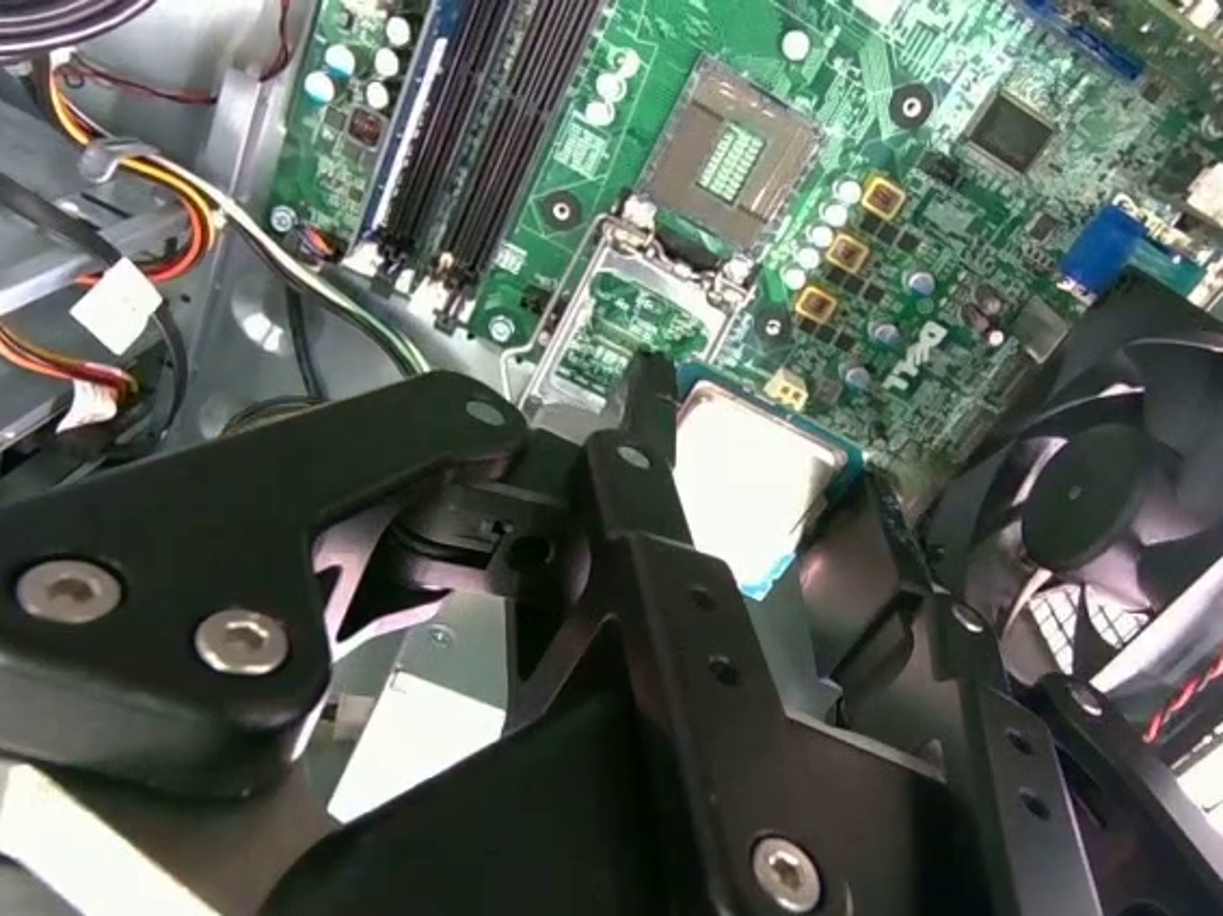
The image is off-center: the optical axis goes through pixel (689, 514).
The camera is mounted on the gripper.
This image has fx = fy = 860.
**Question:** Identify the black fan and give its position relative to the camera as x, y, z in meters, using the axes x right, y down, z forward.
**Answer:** 0.094, -0.003, 0.183

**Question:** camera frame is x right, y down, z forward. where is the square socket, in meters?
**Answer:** 0.017, -0.105, 0.249

